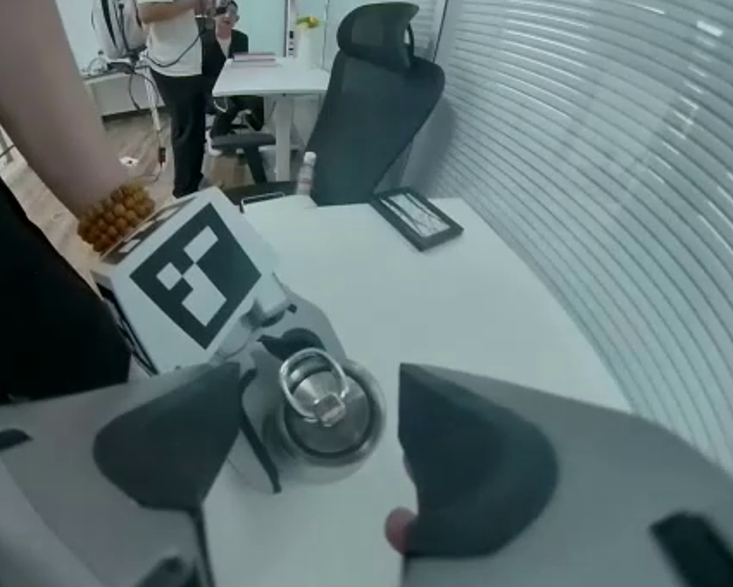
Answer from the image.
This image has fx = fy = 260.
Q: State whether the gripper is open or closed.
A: It's open.
Q: What's the camera depth reading for the spot at pixel (476,82)? No need to be exact.
A: 44 centimeters
Q: What depth would a depth sensor at the camera report for the spot at pixel (256,78)? No need to be exact.
A: 85 centimeters
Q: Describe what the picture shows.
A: A gripper's two jaws are on either side of a metal container with a ring on its lid at a white table, with an arm wearing a beaded bracelet, a black-and-white square marker, an office chair and people in the background.
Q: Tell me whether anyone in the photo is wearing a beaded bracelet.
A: Yes, someone is.
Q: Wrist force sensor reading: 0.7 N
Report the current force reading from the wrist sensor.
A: 0.7 N
